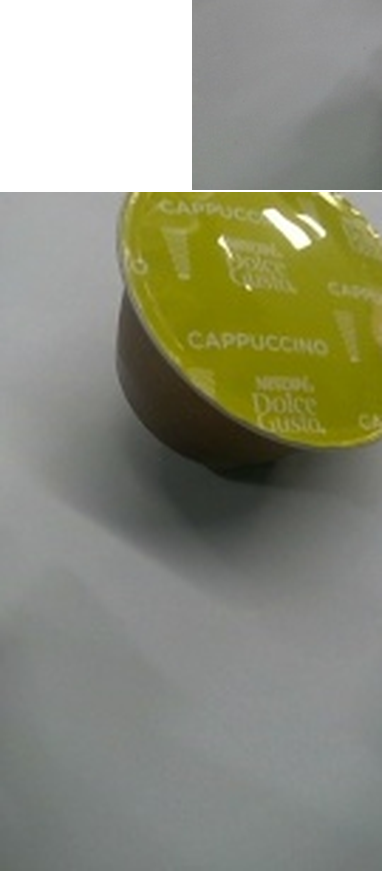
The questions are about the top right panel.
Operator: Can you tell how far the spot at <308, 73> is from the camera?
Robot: 107mm
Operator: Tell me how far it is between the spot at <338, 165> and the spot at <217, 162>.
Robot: 36mm
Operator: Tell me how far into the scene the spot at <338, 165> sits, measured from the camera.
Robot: 100mm
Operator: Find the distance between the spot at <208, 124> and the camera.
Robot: 95mm
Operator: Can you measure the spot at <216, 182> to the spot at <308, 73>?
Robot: 45mm
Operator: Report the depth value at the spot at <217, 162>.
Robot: 93mm
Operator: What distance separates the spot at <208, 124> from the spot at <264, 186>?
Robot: 24mm
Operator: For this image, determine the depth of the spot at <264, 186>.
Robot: 93mm
